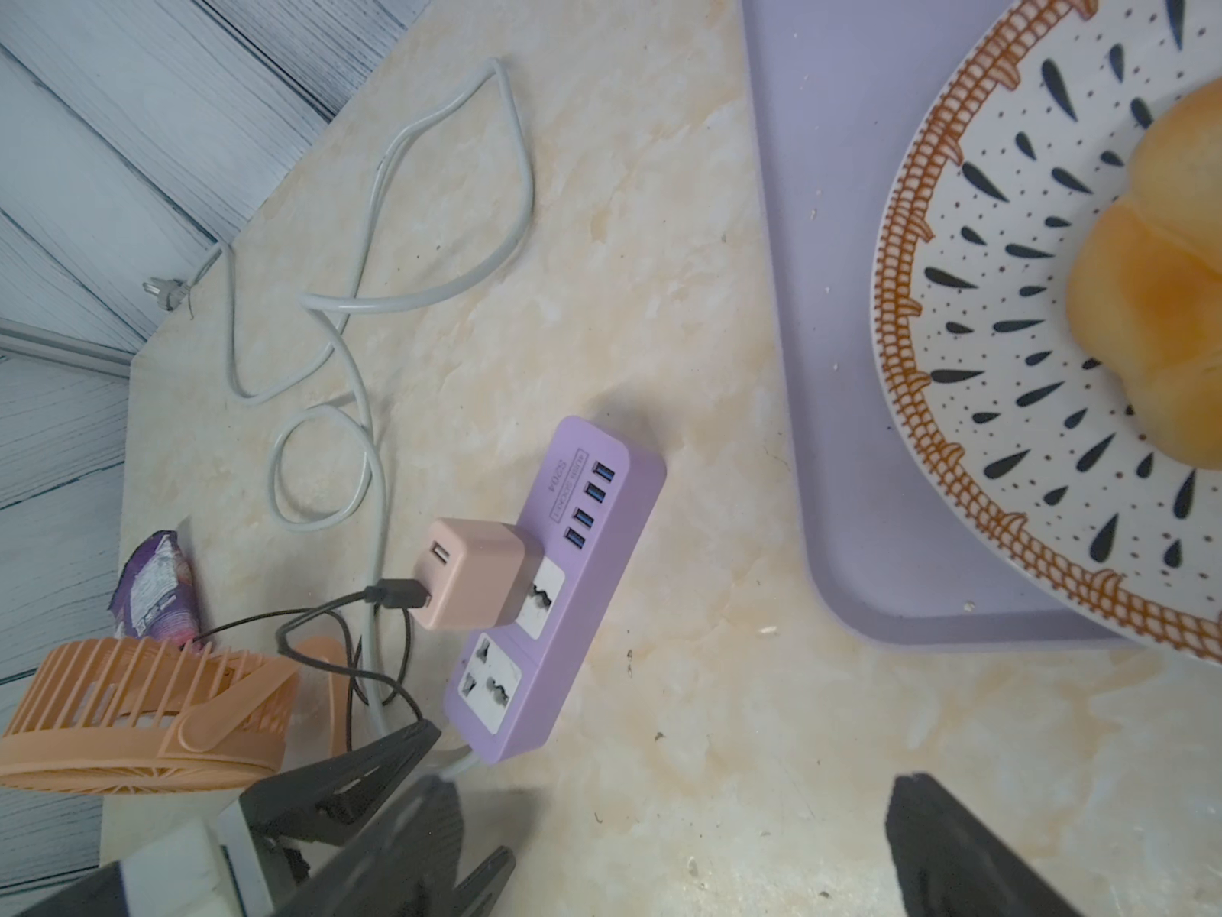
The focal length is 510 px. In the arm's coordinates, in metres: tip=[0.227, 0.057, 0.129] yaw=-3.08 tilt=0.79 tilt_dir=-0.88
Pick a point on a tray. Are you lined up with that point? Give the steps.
Tray: pixel (821, 398)
Going straight down, the gripper lands at: (836, 666)
Error right in the picture: about -0.001 m
Error up in the picture: about 0.099 m
Picture right, in the arm's axes = (cos(yaw), sin(yaw)) = (cos(-3.08), sin(-3.08)) = (-0.998, -0.062)
Picture up, in the arm's axes = (-sin(yaw), cos(yaw)) = (0.062, -0.998)
Move = error right * picture right + error up * picture up = -0.001 * (-0.998, -0.062) + 0.099 * (0.062, -0.998) = (0.007, -0.099) m
Goal = tip + move = (0.227, 0.057) + (0.007, -0.099) = (0.234, -0.042) m
Length of the move = sqrt(0.007^2 + (-0.099)^2) = 0.099 m
Lined up (within 0.02 m)? 0.099 >= 0.02, so no
